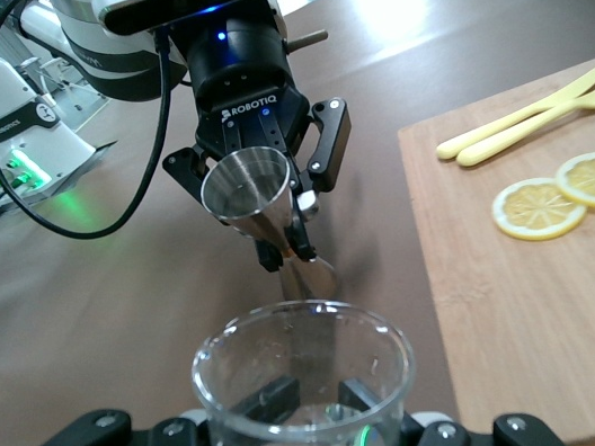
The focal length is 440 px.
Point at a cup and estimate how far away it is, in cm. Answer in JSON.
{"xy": [304, 403], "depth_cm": 14.4}
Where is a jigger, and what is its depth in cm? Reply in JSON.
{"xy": [254, 201], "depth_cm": 21.1}
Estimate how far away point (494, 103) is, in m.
0.413
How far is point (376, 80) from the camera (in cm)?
62.1
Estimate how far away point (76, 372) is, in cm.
38.2
